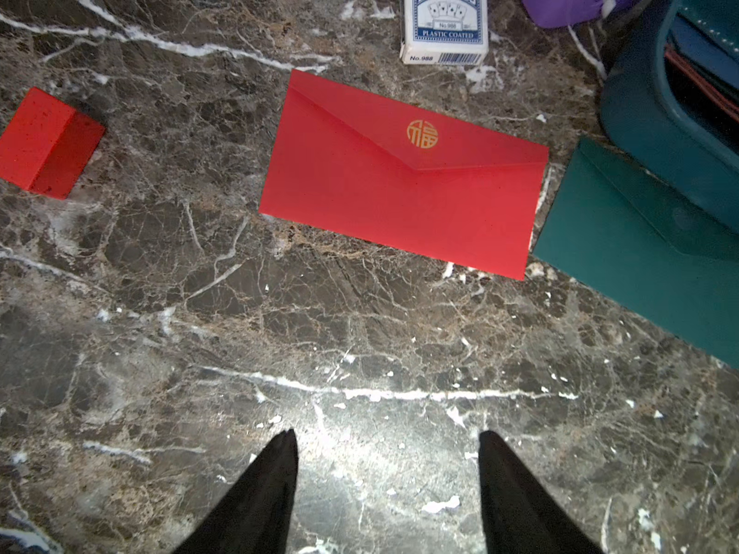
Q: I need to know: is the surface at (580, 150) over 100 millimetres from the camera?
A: Yes
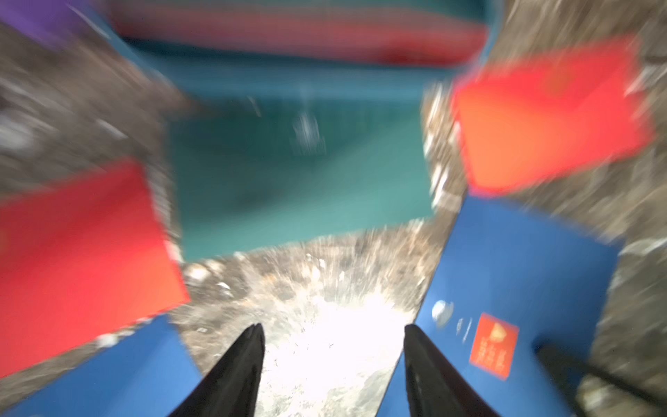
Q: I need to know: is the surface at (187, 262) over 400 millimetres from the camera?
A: No
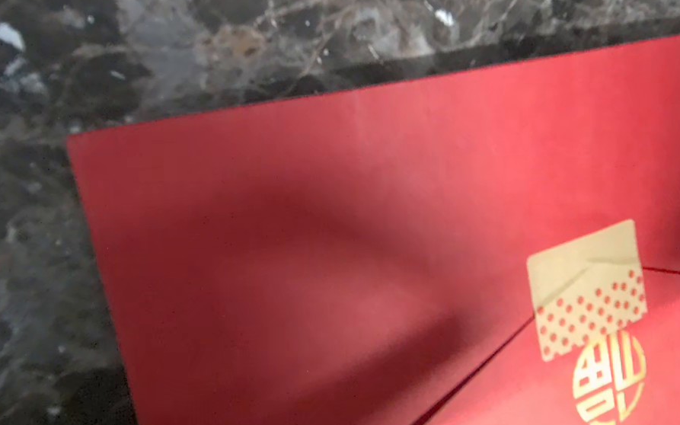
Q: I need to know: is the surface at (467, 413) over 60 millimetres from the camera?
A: Yes
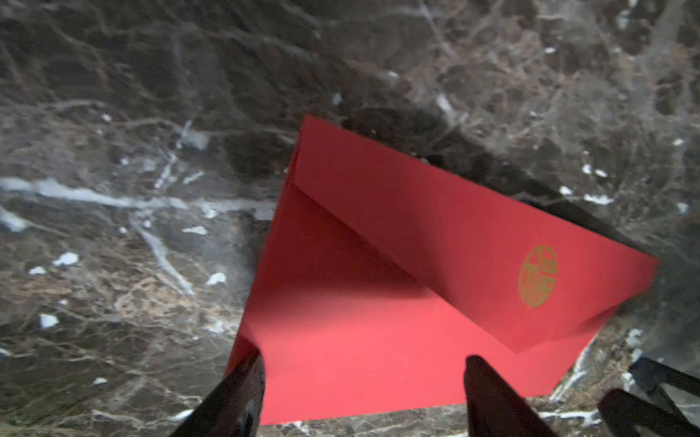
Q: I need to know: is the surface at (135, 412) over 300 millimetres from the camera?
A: No
